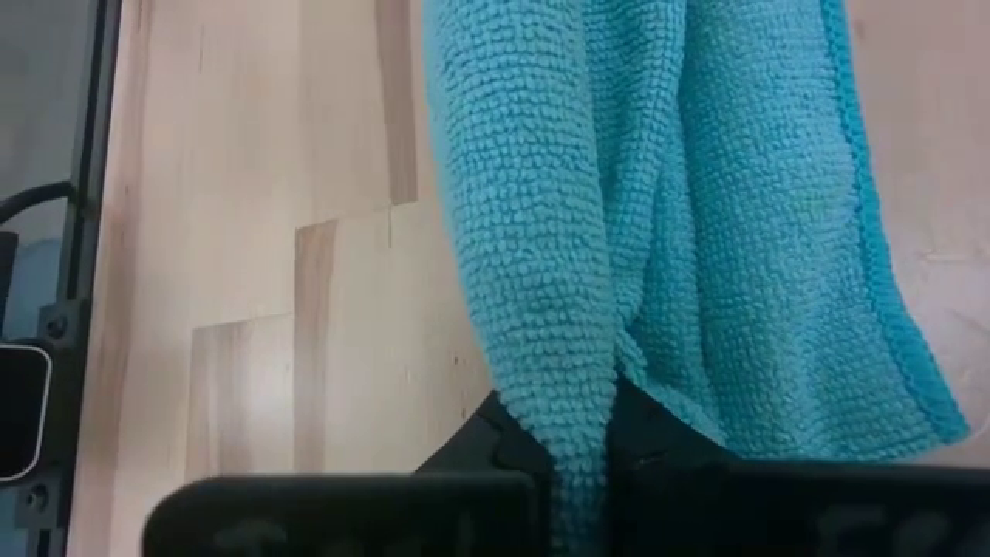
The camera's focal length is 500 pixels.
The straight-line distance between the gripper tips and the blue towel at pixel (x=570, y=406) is 0.034 m.
